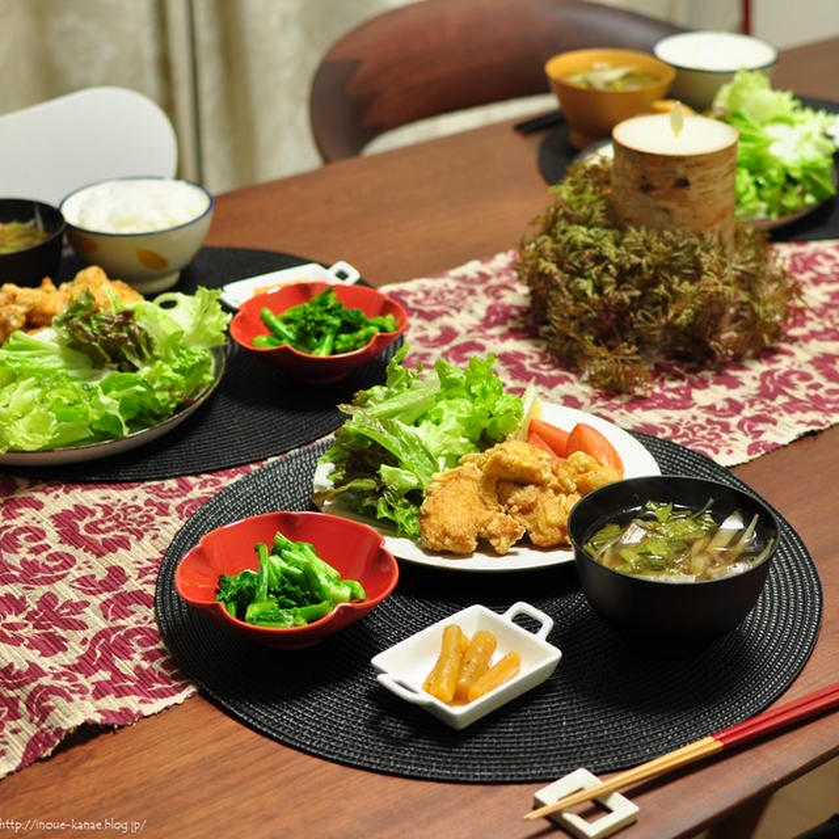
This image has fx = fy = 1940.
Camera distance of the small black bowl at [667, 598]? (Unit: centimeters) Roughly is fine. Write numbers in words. One hundred four centimetres.
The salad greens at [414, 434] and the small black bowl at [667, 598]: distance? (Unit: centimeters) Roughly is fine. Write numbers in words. Twenty-four centimetres.
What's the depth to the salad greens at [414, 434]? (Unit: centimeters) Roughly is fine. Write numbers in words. One hundred twenty-two centimetres.
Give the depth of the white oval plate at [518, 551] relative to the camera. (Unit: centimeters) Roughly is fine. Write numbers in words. One hundred fifteen centimetres.
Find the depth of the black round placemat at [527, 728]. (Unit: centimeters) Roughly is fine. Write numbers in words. One hundred four centimetres.
